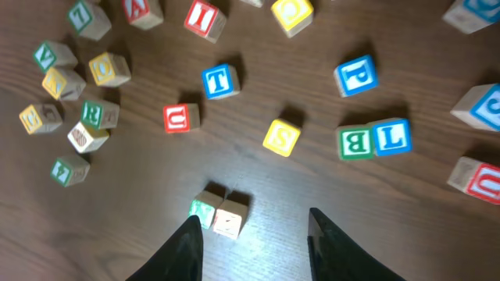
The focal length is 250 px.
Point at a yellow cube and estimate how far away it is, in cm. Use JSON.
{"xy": [280, 140], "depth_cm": 26.0}
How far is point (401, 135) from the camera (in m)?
0.23
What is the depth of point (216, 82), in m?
0.27
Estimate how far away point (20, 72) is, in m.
0.37
